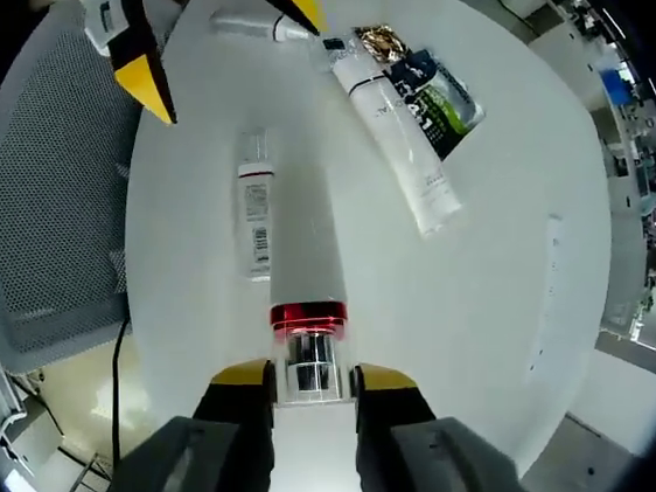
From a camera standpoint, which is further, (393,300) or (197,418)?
(393,300)

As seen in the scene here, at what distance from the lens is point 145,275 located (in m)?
0.185

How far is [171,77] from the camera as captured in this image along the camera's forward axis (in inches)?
6.98

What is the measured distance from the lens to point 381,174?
0.220 m

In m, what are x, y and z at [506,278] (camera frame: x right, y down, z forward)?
(0.232, 0.039, 0.257)

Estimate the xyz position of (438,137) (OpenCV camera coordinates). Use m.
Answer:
(0.119, -0.117, 0.228)

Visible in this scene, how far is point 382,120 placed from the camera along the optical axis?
0.639 ft

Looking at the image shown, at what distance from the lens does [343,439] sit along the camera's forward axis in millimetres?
228

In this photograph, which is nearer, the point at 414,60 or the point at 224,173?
the point at 224,173

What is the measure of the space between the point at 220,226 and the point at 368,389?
174 mm

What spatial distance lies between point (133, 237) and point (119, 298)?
6.8 cm

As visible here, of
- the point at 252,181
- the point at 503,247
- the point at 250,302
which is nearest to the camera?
the point at 252,181

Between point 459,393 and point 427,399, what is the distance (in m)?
0.056

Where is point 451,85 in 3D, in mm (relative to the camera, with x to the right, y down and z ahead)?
(155, -199, 230)

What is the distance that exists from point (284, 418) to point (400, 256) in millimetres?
210

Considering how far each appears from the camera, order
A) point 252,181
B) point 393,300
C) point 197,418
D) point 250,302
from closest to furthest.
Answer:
1. point 197,418
2. point 252,181
3. point 250,302
4. point 393,300

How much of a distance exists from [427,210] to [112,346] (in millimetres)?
356

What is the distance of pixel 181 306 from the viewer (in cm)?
19.2

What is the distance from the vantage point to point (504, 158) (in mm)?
251

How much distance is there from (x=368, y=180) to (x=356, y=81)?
9.5 centimetres

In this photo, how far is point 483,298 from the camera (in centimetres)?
25.0

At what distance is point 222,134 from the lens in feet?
0.633

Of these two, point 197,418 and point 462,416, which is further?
point 462,416
